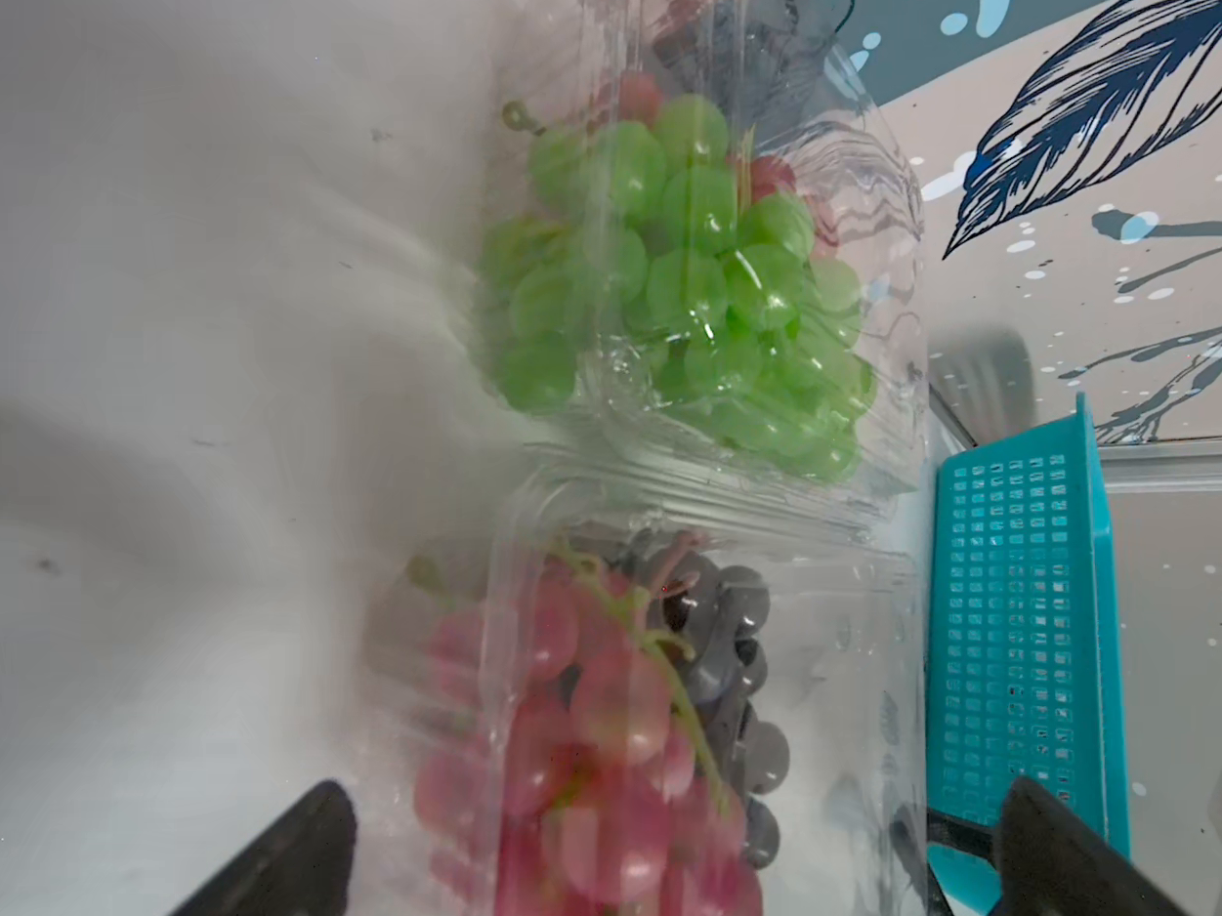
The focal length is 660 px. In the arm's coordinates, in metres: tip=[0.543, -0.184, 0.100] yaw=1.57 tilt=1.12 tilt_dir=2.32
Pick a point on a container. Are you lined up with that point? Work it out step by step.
Container: at (607, 890)
Going straight down, the gripper lands at: (531, 774)
Offset right in the image ≈ 0.009 m
Offset up in the image ≈ -0.017 m
Image right, in the arm's axes = (cos(yaw), sin(yaw)) = (cos(1.57), sin(1.57)) = (0.001, 1.000)
Image up, in the arm's axes = (-sin(yaw), cos(yaw)) = (-1.000, 0.001)
Move = offset right × image right + offset up × image up = 0.009 × (0.001, 1.000) + (-0.017) × (-1.000, 0.001) = (0.017, 0.009) m
New position = tip + move = (0.543, -0.184) + (0.017, 0.009) = (0.560, -0.175) m
Distance to move = √(0.017² + 0.009²) = 0.019 m
Lined up (within 0.02 m)? 0.019 < 0.02, so yes
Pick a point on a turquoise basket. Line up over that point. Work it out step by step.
Turquoise basket: at (1023, 601)
Going straight down, the gripper lands at: (531, 774)
Offset right in the image ≈ 0.419 m
Offset up in the image ≈ 0.011 m
Image right, in the arm's axes = (cos(yaw), sin(yaw)) = (cos(1.57), sin(1.57)) = (0.001, 1.000)
Image up, in the arm's axes = (-sin(yaw), cos(yaw)) = (-1.000, 0.001)
Move = offset right × image right + offset up × image up = 0.419 × (0.001, 1.000) + 0.011 × (-1.000, 0.001) = (-0.011, 0.419) m
New position = tip + move = (0.543, -0.184) + (-0.011, 0.419) = (0.532, 0.235) m
Distance to move = √((-0.011)² + 0.419²) = 0.419 m
Already lined up (within 0.02 m)? 0.419 ≥ 0.02, so no
